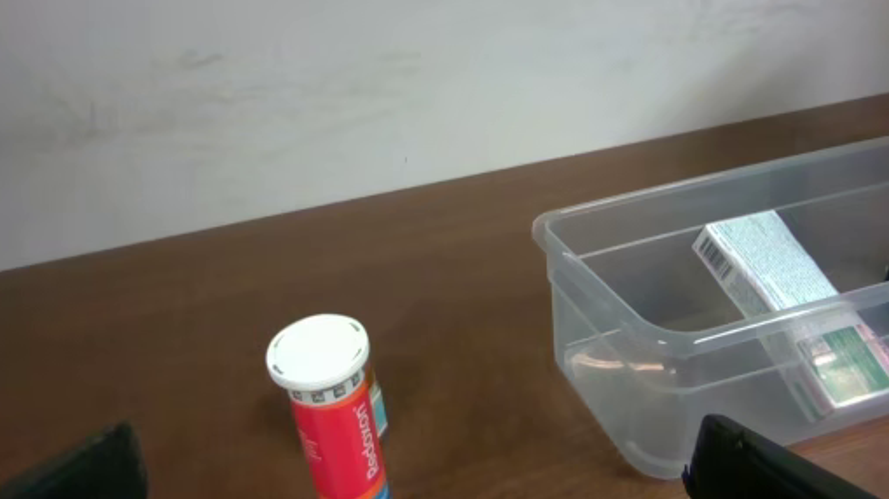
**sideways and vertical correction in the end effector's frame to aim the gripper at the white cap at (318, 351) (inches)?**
1.3 inches to the left, 1.5 inches down

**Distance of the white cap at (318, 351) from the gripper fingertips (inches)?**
3.7 inches

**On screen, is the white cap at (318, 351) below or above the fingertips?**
above

